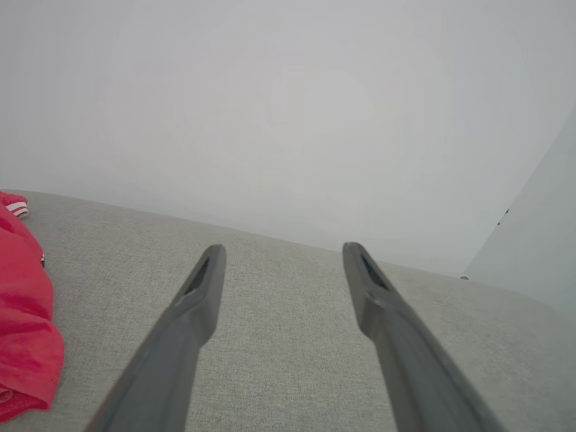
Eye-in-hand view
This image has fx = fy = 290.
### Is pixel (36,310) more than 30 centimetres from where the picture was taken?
nope

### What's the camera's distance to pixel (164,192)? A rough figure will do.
About 58 centimetres from the camera.

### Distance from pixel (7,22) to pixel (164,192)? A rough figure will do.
About 35 centimetres apart.

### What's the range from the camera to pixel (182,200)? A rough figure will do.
Maybe 59 centimetres.

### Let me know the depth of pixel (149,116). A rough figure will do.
52 centimetres or so.

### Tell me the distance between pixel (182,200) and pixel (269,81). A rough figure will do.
About 28 centimetres.

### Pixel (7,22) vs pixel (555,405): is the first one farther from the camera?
yep

